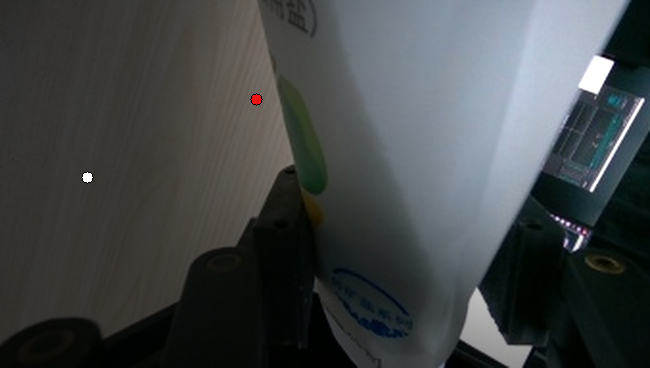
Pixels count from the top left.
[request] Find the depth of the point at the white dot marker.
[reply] 202 millimeters
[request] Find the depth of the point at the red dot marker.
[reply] 292 millimeters
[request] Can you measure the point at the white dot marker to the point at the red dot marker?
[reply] 123 millimeters
